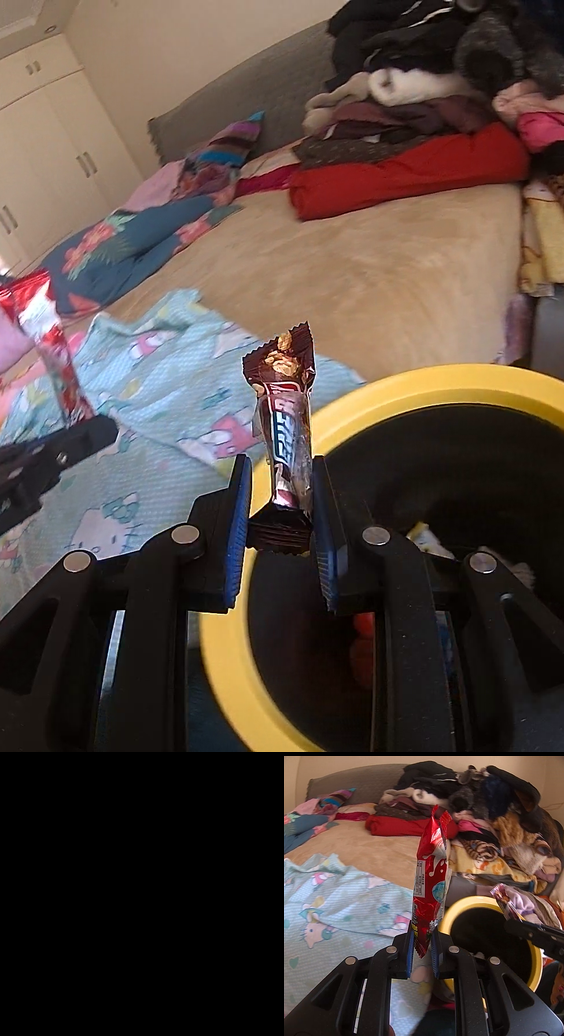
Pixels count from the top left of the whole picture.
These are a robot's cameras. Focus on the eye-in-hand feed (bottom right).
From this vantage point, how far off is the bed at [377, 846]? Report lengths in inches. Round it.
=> about 20 in
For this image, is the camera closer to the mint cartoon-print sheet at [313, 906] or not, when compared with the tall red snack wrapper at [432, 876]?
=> no
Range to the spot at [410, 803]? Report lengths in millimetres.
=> about 666 mm
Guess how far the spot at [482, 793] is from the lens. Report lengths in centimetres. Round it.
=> about 55 cm
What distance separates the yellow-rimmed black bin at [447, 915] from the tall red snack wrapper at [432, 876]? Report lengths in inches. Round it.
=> about 7 in
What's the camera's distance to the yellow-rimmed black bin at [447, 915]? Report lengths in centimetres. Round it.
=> about 25 cm
